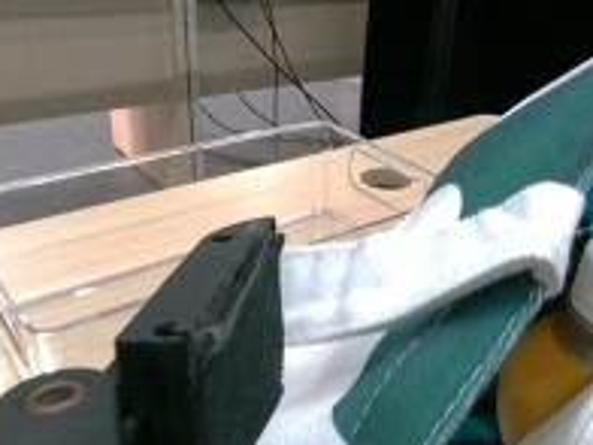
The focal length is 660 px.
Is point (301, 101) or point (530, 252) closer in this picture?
point (530, 252)

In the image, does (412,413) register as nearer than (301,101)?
Yes

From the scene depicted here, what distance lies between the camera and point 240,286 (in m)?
0.085

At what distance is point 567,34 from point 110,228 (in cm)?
113.3

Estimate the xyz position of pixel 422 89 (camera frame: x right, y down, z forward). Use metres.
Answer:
(0.312, -0.330, 1.597)

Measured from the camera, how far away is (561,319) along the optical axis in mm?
175

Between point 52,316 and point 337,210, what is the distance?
0.233 metres

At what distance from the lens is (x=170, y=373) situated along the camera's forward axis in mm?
72

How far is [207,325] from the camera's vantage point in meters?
0.076

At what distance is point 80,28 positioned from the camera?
1494mm

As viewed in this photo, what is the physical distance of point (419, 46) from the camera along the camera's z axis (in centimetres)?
155.1

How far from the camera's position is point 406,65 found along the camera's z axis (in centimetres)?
157.0

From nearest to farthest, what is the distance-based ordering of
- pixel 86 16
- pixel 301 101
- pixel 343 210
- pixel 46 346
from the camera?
pixel 46 346
pixel 343 210
pixel 86 16
pixel 301 101

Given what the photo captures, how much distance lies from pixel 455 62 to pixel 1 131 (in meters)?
1.035

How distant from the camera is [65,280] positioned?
1.625 feet

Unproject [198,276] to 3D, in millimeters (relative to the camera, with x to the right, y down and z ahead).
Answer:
(-12, 7, 86)

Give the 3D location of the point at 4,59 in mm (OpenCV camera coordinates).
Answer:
(-581, -333, 1456)

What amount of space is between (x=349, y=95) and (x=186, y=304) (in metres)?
1.947

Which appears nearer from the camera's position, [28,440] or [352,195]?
[28,440]

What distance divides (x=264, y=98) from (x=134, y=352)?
1872 mm

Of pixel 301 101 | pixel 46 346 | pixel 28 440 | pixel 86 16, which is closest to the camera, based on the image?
pixel 28 440

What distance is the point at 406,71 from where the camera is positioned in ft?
5.181

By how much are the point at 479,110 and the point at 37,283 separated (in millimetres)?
1290
